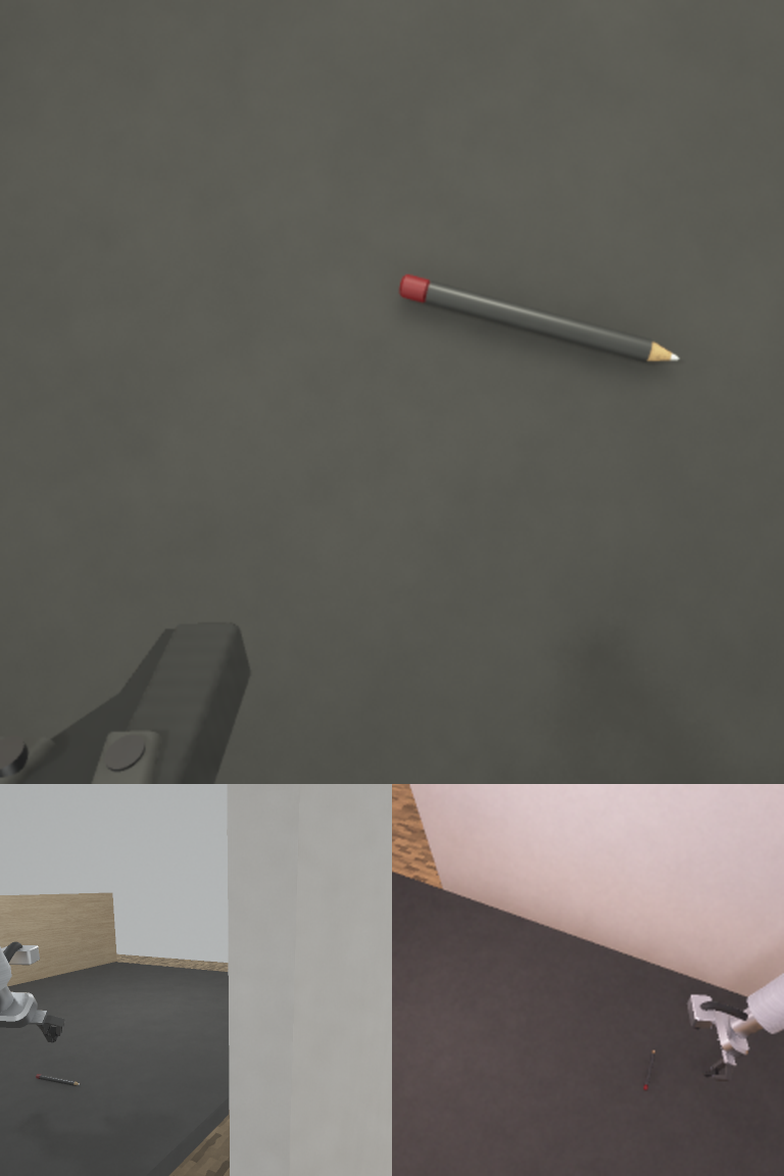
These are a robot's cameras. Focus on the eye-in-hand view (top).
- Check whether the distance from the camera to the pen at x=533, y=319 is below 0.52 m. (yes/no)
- Yes.
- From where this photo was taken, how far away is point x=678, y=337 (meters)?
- Around 0.212 m.
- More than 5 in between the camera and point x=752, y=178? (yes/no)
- Yes.
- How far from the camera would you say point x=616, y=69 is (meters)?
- Its depth is about 0.224 m.
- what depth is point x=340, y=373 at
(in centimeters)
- I'd say 22.7 cm.
